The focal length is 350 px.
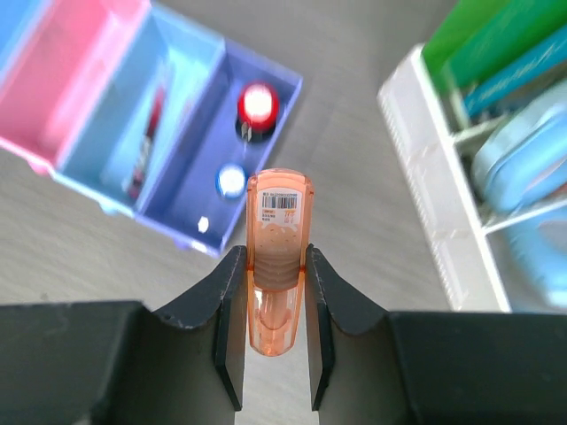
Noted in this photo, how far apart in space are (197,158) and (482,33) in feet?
0.885

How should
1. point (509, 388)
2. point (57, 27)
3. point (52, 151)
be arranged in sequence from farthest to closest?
point (52, 151)
point (57, 27)
point (509, 388)

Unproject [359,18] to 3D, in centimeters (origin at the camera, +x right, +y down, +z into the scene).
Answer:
(8.3, -21.6, 38.2)

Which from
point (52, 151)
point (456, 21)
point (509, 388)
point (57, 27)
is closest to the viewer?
point (509, 388)

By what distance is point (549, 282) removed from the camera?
0.881 feet

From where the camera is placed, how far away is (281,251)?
5.38 inches

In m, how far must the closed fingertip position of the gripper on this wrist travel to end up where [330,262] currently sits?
0.222

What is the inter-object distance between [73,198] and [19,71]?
121 mm

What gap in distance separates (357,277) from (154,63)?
0.302m

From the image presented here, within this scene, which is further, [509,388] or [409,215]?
[409,215]

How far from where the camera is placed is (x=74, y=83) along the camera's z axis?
353mm

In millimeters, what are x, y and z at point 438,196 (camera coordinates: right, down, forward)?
(144, -15, 323)

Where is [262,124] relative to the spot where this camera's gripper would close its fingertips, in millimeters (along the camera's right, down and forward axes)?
(-16, -92, 145)

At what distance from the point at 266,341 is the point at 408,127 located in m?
0.264

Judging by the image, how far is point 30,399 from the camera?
2.9 centimetres

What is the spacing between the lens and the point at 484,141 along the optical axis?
32.6 cm

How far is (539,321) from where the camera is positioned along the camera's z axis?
0.109 feet

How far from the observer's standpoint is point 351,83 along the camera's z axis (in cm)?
37.6

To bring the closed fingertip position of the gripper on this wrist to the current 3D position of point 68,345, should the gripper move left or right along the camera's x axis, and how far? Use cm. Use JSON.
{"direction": "left", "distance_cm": 1.7}

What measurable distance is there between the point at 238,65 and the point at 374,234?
0.708 ft

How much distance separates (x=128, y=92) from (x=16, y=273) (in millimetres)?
212

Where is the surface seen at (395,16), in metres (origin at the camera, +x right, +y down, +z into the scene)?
(0.124, -0.219, 0.385)

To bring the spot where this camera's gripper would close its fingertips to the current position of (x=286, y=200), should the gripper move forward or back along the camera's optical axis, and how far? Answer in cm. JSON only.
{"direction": "back", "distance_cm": 1.8}

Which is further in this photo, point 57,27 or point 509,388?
point 57,27

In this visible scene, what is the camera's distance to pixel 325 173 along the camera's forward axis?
0.368 metres

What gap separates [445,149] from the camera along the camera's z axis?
0.952 ft
